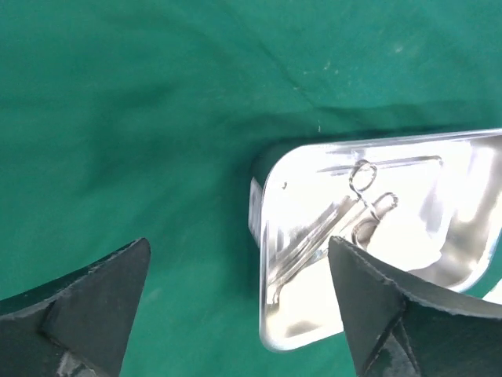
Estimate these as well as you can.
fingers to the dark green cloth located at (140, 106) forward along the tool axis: 7.8 cm.
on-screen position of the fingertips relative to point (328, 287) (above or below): Above.
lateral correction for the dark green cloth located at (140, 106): Left.
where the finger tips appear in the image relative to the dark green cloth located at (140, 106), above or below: Below.
